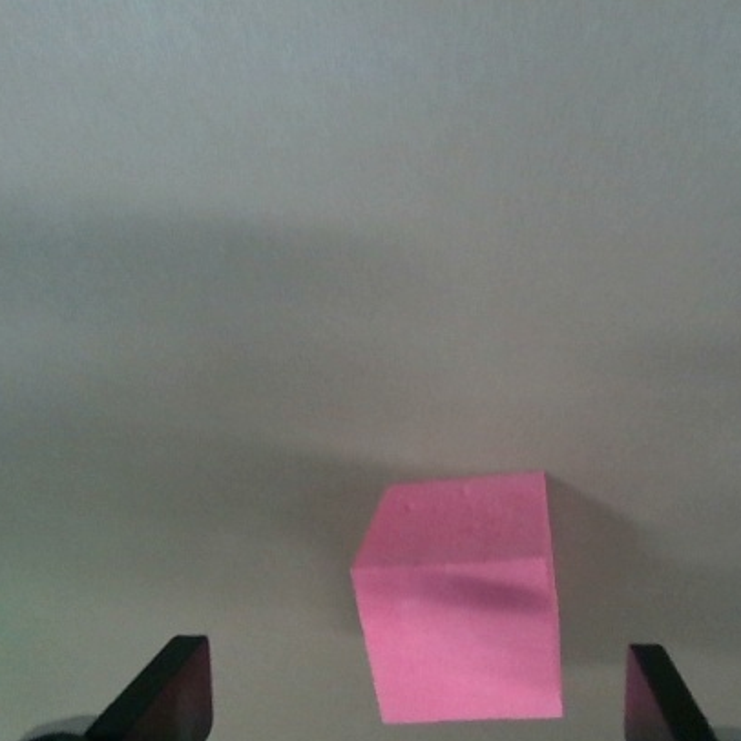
Lateral offset, tool tip to the deep pink block (inches)?
right by 0.3 inches
vertical distance from gripper axis to the deep pink block (tool frame) (inches)?
up by 0.5 inches
tcp to the deep pink block along the approach axis, how far
Options: 1.7 inches | 0.6 inches | 1.0 inches | 0.3 inches
1.7 inches
